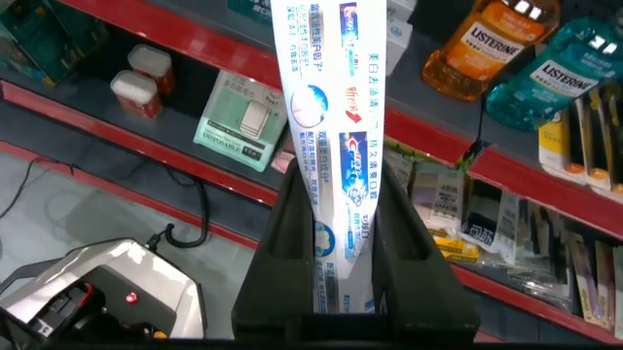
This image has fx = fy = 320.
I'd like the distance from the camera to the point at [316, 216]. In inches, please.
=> The point at [316, 216] is at a depth of 3.7 inches.
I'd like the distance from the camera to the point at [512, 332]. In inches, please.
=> The point at [512, 332] is at a depth of 43.5 inches.
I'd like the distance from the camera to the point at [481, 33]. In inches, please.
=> The point at [481, 33] is at a depth of 12.5 inches.
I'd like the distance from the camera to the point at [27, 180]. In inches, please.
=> The point at [27, 180] is at a depth of 44.0 inches.
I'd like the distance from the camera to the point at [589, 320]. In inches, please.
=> The point at [589, 320] is at a depth of 29.9 inches.
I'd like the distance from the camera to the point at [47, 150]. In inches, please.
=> The point at [47, 150] is at a depth of 42.5 inches.
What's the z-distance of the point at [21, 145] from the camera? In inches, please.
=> Looking through the camera, the point at [21, 145] is about 42.3 inches away.
